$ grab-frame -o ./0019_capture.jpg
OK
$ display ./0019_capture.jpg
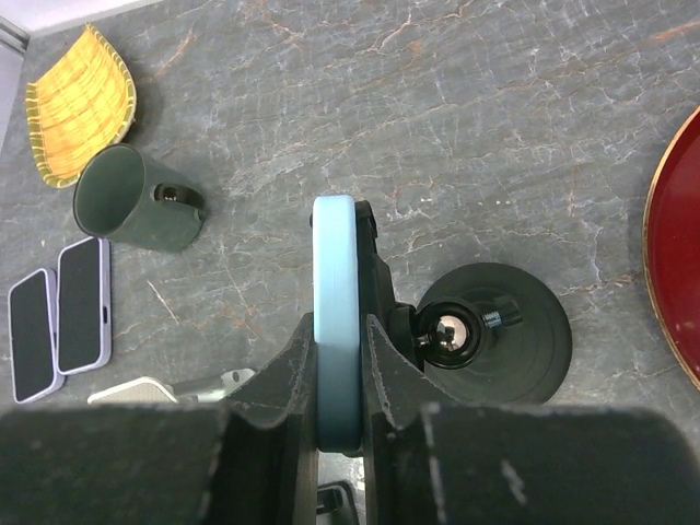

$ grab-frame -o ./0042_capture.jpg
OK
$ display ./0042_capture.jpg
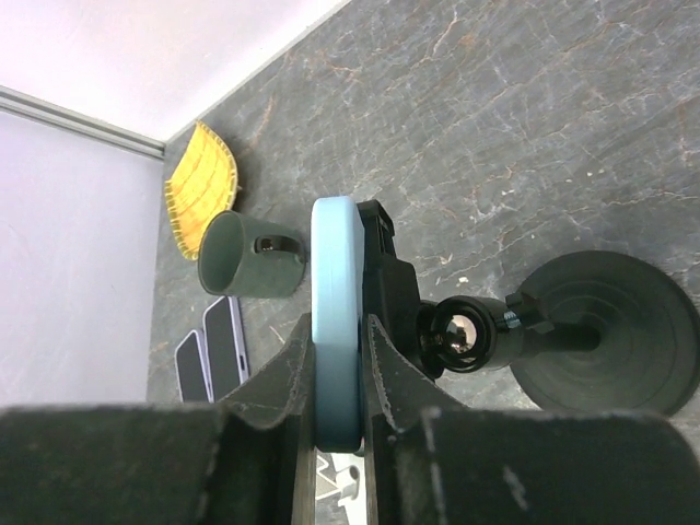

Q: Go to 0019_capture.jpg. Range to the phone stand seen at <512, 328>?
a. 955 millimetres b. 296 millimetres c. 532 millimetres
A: b. 296 millimetres
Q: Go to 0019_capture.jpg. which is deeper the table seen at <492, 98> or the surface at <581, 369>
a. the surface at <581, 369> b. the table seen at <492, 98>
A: b. the table seen at <492, 98>
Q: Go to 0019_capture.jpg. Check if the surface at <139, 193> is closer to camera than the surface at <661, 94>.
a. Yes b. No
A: b. No
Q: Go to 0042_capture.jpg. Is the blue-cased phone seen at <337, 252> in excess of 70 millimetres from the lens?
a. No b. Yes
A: b. Yes
